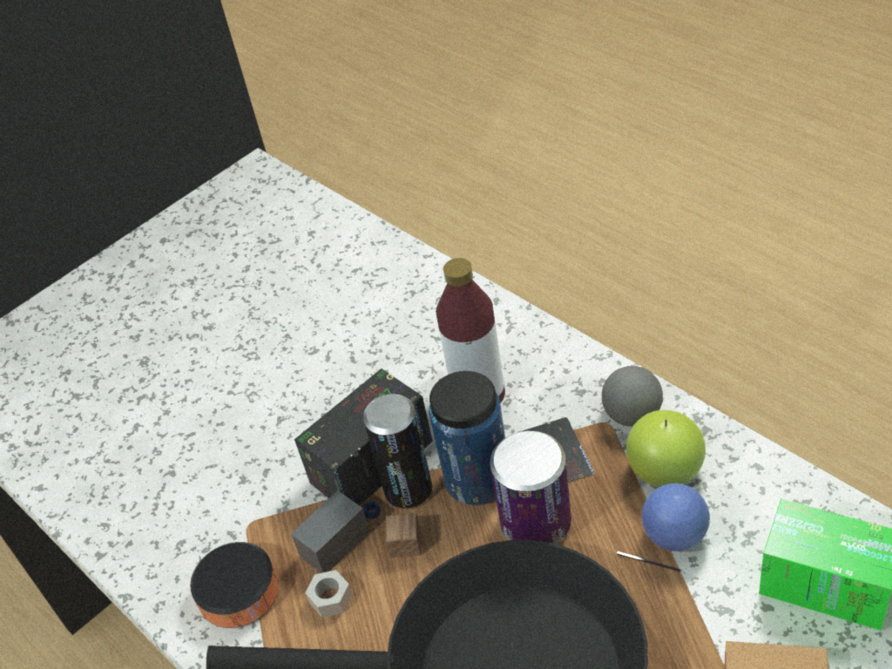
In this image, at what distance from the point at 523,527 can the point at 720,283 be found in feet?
4.15

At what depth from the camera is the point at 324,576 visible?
1187 mm

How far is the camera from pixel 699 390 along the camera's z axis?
2126 mm

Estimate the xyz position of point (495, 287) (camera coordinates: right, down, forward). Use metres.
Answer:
(0.062, -0.059, 1.476)

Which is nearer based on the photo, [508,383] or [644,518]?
[644,518]

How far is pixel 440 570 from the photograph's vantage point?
3.763ft

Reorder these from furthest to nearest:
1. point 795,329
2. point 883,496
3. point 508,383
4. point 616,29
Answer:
point 616,29, point 795,329, point 883,496, point 508,383

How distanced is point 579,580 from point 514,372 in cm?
30.7

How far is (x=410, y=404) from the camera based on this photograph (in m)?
1.18

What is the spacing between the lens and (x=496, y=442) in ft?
3.90

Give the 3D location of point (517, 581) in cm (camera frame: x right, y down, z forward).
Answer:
(7.2, 24.6, 116.7)

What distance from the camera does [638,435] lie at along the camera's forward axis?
120.1cm

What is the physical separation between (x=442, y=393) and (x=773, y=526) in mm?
342

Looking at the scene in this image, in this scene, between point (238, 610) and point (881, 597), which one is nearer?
point (881, 597)

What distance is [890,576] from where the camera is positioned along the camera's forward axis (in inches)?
41.26

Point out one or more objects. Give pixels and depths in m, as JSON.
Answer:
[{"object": "block", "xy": [330, 532], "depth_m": 1.196}, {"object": "jar", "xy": [466, 434], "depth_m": 1.157}]

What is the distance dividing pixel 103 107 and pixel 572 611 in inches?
35.12

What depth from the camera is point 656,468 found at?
118.6cm
